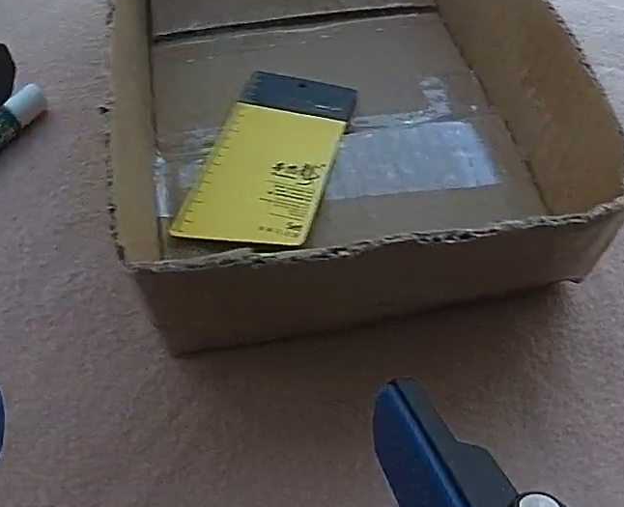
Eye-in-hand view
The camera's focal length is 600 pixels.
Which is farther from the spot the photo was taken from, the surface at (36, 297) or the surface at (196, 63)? the surface at (196, 63)
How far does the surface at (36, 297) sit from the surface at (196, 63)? 13.6 cm
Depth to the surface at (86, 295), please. 21.5 cm
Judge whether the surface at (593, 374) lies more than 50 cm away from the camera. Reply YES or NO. NO
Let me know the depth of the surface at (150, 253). 19.4 cm
